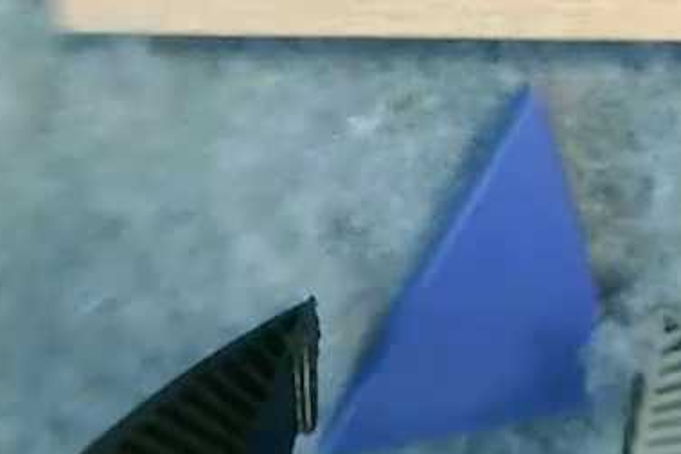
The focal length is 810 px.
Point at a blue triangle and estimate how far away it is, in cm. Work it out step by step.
Position in the image: (487, 332)
Edges: (420, 267), (582, 363)
Size in the image = √((582 - 420)² + (363 - 267)²) = 188 px
Actual size ≈ 2.9 cm
Distance from the camera = focal length × actual size / size in the image = 810 × 2.9 / 188 = 12.5 cm
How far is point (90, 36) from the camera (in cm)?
12.1
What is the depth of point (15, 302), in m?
0.142
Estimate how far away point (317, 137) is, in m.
0.121
